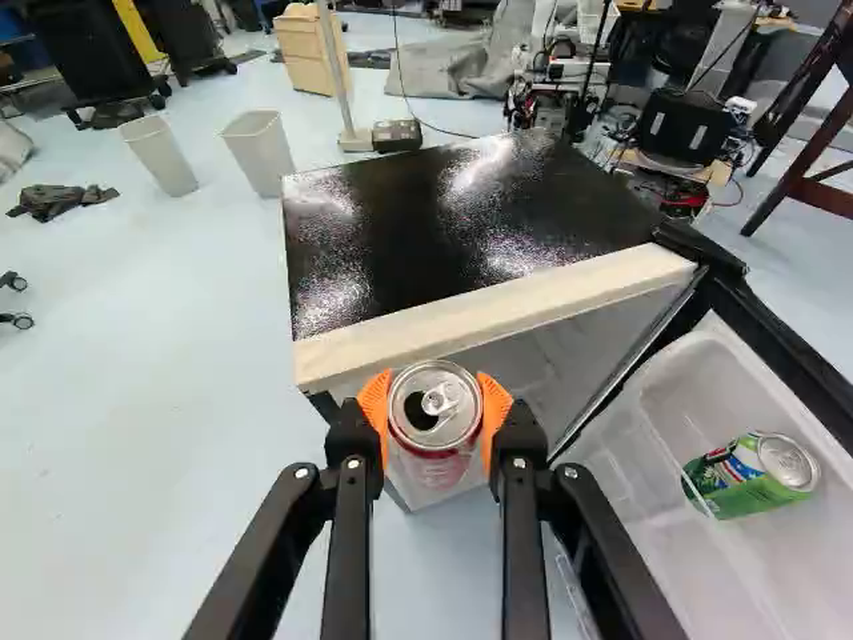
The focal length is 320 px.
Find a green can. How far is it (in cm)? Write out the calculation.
Location: (763, 472)
Edge pixels: (741, 436), (764, 510)
Apparent size = sqrt((764 - 741)^2 + (510 - 436)^2) = 77 px
Actual size ≈ 7.0 cm
Distance from the camera = focal length * actual size / apparent size = 320 * 7.0 / 77 = 29.1 cm
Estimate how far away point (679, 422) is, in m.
0.420
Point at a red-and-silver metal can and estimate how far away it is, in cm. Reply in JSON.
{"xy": [433, 396], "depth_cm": 18.5}
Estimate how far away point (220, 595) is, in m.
0.082
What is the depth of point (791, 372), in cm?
28.8
